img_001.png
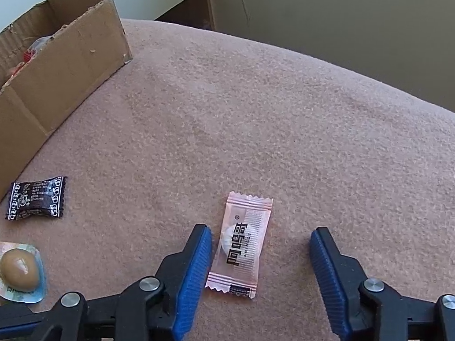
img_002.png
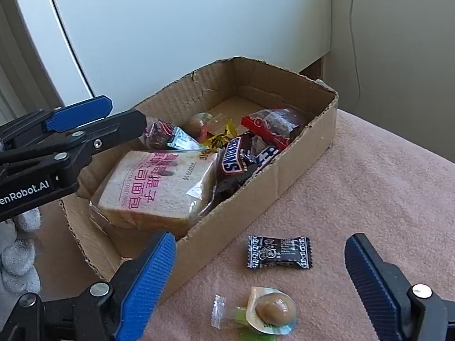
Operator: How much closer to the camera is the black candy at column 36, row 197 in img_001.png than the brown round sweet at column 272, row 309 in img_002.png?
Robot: 3.6cm.
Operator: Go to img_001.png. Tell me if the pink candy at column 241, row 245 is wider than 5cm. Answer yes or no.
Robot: No.
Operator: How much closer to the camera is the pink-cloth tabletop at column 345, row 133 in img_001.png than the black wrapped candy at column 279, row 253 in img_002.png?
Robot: 4.8cm.
